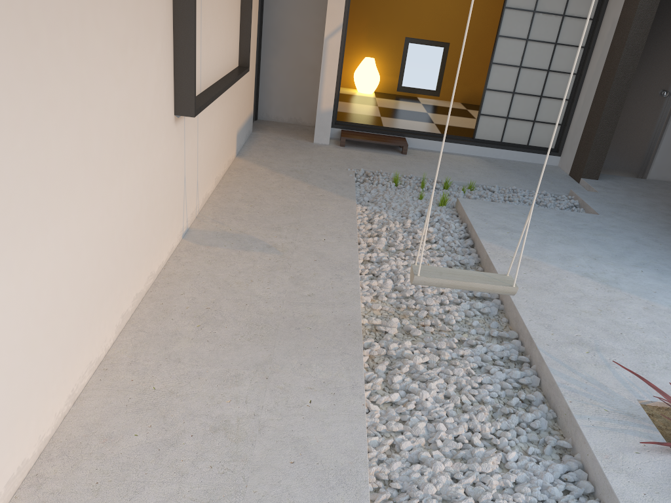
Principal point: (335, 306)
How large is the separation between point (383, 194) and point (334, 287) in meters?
1.90

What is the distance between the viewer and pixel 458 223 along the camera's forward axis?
14.1 ft

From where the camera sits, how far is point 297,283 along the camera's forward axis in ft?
10.4

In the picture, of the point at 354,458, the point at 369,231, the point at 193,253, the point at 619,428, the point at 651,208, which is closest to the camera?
the point at 354,458

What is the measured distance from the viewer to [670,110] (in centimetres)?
583

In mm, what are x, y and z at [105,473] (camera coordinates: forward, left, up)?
(1844, 734, -533)

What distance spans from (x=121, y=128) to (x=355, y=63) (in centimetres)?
701

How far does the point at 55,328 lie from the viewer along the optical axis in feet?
6.19

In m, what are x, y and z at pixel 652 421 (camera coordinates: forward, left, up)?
(2.39, -1.31, -0.48)

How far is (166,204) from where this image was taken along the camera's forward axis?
3056mm

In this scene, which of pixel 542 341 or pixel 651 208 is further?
pixel 651 208

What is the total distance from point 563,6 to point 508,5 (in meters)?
0.55

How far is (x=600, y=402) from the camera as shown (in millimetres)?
2414

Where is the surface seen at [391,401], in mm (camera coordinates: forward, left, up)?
(2417, -234, -400)

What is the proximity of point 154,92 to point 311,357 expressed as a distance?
141 cm

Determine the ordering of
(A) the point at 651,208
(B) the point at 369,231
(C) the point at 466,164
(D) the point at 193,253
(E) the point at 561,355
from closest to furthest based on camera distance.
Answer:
(E) the point at 561,355 → (D) the point at 193,253 → (B) the point at 369,231 → (A) the point at 651,208 → (C) the point at 466,164

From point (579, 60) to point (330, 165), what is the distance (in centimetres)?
295

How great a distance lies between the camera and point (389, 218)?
4.32m

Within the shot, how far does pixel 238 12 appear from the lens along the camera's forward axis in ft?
14.6

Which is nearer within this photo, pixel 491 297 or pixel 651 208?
pixel 491 297

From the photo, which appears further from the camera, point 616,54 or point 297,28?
point 297,28

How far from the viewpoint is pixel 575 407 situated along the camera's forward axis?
236 centimetres

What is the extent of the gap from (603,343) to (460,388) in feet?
2.78
